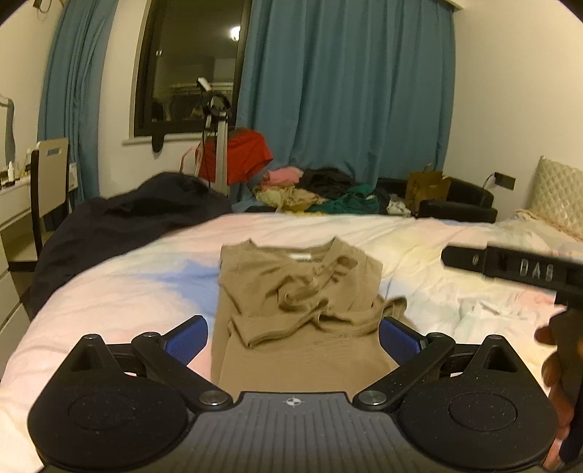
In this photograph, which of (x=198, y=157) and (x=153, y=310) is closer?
(x=153, y=310)

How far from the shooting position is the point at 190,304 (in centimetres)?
37.6

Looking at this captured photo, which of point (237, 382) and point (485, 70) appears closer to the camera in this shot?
point (237, 382)

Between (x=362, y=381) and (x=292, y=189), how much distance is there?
133.9cm

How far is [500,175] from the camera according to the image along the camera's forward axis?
136.1cm

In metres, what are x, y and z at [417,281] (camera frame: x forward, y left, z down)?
(0.524, -0.256, 0.061)

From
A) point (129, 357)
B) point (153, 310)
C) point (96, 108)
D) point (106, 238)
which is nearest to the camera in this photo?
point (129, 357)

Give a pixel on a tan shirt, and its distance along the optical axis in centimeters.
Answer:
(299, 294), 40.0 centimeters

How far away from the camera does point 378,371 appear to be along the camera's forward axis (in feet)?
0.967

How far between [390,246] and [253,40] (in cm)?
147.6

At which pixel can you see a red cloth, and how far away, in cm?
[247,155], 129.0 cm

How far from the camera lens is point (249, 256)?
0.453 metres

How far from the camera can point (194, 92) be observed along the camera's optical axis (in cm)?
148.3

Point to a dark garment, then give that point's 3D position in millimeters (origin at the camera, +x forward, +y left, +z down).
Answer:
(120, 221), at (486, 368, -65)

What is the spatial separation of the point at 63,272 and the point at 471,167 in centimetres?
224.4

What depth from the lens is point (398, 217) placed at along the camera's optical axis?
873mm

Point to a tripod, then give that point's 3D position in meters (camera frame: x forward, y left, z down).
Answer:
(220,145), at (1.102, 0.326, -0.472)

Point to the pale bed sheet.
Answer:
(109, 287)

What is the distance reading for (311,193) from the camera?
143.3cm

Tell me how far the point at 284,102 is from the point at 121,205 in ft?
4.305

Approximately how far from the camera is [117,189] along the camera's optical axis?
1507 mm

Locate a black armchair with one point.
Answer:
(459,203)

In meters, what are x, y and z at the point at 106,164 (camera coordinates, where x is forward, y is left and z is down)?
(1.423, 1.257, -0.592)
